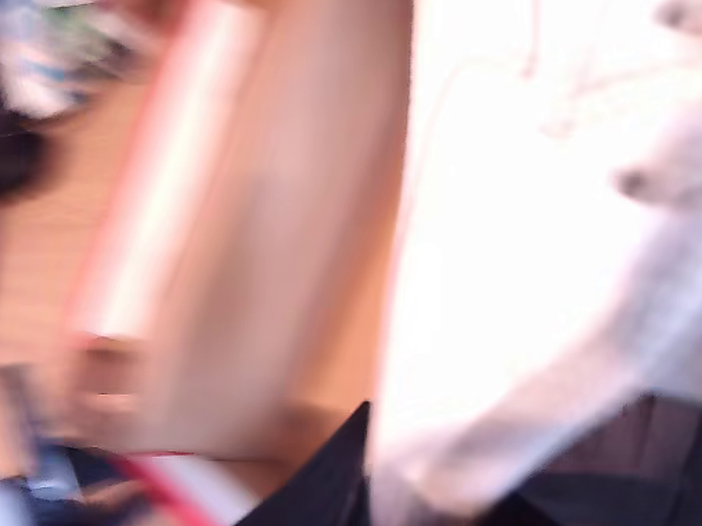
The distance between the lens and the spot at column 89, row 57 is 667 millimetres.
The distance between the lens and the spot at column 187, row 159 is 507 millimetres.
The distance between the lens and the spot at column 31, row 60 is 687 millimetres.
